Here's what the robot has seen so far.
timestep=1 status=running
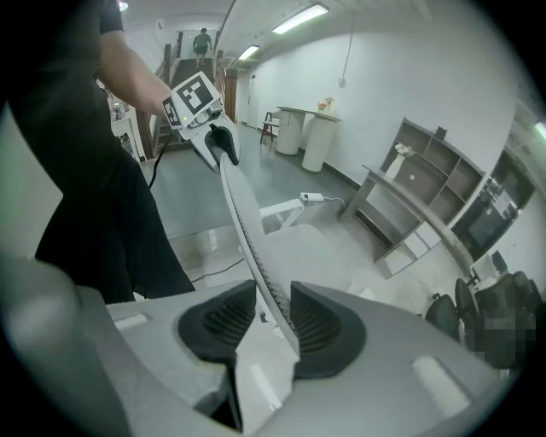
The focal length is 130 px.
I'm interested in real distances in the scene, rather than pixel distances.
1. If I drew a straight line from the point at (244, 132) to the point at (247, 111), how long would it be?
~6.2 ft
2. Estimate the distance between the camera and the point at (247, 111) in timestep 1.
~12.9 ft
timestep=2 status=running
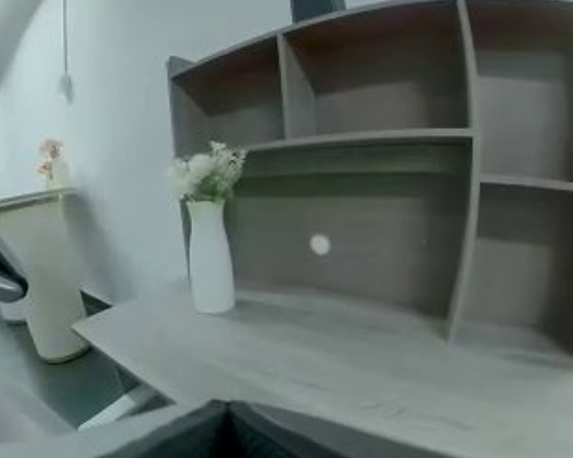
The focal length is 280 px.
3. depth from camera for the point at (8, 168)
~6.3 ft
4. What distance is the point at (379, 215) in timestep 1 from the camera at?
~3.9 ft
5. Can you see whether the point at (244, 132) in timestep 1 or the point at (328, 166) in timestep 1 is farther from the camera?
the point at (244, 132) in timestep 1
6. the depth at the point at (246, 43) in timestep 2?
~1.7 ft
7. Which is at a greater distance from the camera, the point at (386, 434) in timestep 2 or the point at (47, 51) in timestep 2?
the point at (47, 51) in timestep 2
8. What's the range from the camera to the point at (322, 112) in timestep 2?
~2.0 ft
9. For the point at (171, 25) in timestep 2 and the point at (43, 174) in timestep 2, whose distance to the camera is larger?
the point at (43, 174) in timestep 2
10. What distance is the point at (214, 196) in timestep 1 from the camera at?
~3.5 ft
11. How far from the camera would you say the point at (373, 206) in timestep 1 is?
~4.2 ft
